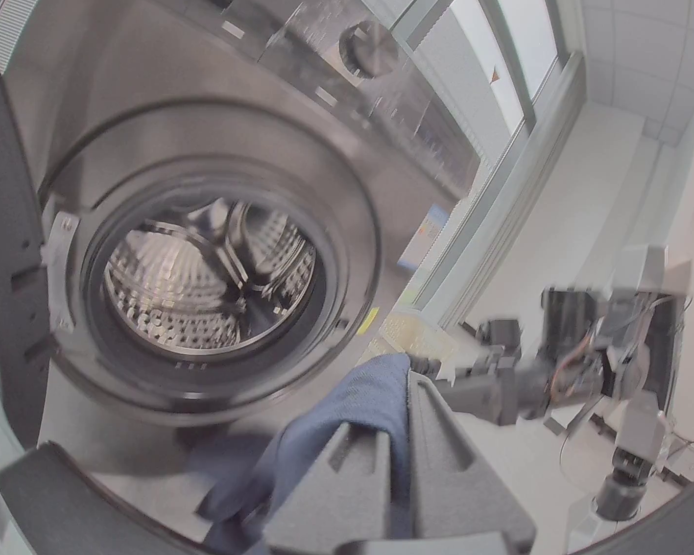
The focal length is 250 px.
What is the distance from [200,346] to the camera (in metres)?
0.42

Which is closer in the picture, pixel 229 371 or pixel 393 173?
pixel 393 173

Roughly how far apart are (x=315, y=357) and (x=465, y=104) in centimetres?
158.3

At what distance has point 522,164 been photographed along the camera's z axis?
1.59m

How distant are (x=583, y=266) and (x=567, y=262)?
16.2 cm

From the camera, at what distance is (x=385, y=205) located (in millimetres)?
329

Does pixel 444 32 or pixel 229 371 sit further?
pixel 444 32

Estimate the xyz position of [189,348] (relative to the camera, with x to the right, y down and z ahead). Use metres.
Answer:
(-0.265, 0.122, 0.400)

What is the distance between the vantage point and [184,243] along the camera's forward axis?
50.4cm

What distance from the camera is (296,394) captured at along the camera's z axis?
47.3 centimetres

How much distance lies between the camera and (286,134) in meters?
0.22

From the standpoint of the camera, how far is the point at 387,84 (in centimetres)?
22.0

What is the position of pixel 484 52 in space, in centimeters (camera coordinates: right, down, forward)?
(76.4, -132.7, 99.6)

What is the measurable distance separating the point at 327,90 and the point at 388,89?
0.07m

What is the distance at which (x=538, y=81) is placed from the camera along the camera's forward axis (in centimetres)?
139.4

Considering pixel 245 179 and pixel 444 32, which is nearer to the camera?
pixel 245 179

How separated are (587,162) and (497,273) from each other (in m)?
1.50

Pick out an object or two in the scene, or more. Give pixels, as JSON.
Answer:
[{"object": "cloth", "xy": [355, 417]}]
